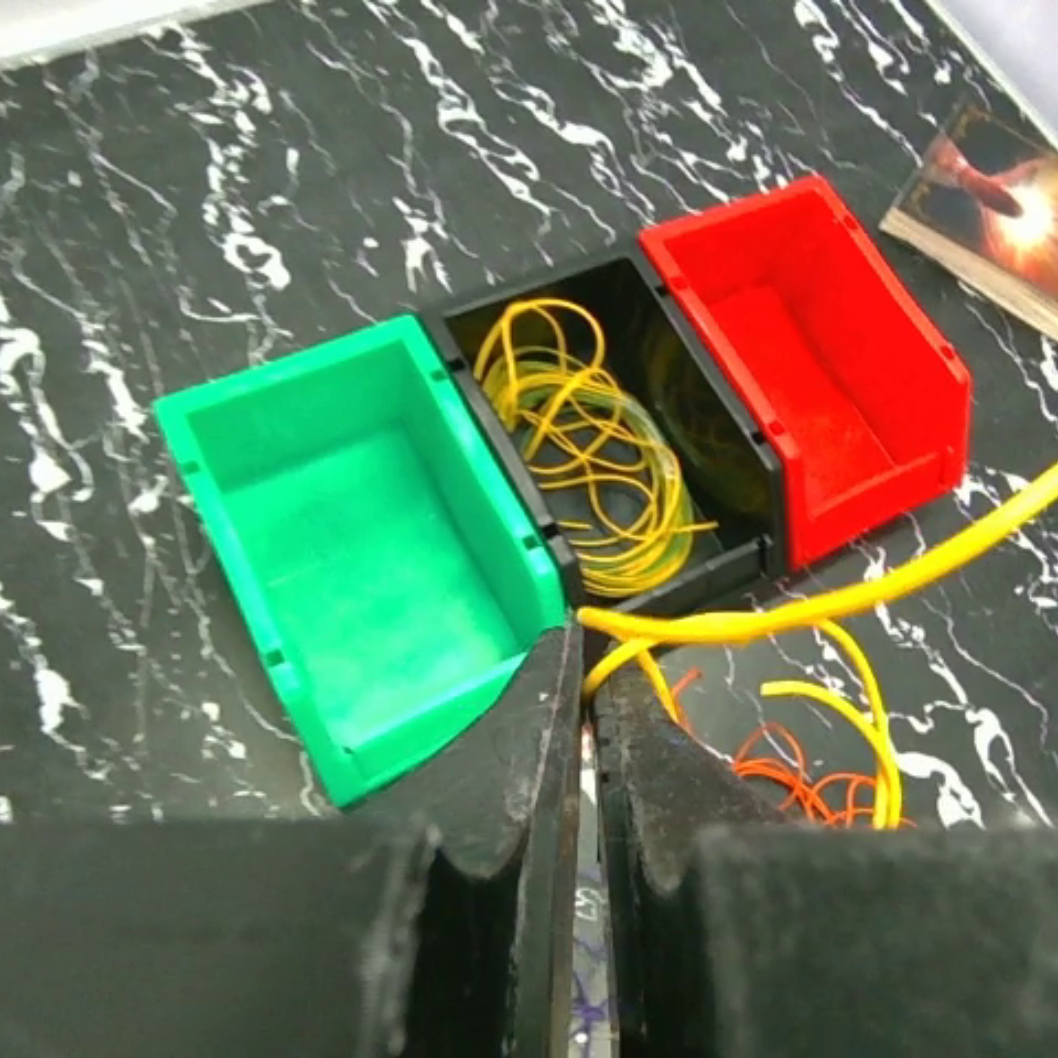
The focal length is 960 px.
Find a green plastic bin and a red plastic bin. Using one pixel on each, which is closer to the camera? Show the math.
Green plastic bin: pixel (393, 578), depth ≈ 46.7 cm
Red plastic bin: pixel (840, 364), depth ≈ 55.0 cm
Depths: 46.7 < 55.0
Closer: green plastic bin
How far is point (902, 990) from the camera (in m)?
0.030
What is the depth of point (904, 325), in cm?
49.8
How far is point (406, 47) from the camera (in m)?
0.600
